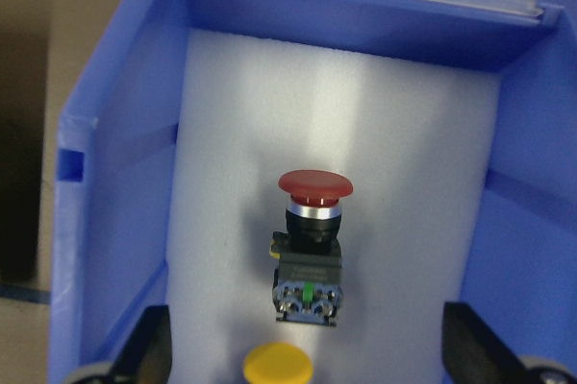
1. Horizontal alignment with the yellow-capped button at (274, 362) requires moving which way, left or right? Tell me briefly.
My answer: left.
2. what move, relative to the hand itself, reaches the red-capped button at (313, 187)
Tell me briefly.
Shift 0.9 centimeters to the right, 3.4 centimeters up and 6.5 centimeters forward.
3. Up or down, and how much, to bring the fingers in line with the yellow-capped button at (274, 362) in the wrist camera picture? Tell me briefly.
Move 7.1 centimeters down.
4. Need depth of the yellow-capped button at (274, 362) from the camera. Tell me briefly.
Close to 25.3 centimeters.
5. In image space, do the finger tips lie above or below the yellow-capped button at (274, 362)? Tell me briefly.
The finger tips appear above the yellow-capped button at (274, 362) in the image.
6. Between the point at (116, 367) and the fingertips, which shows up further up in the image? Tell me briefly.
In the image, the fingertips appear further up.
